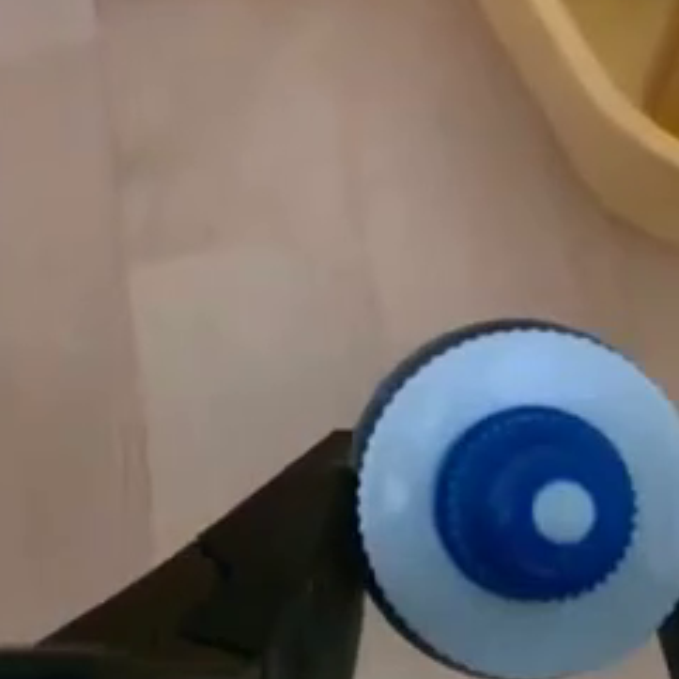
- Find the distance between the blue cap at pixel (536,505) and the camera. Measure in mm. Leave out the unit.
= 67
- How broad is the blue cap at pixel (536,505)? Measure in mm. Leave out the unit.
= 15
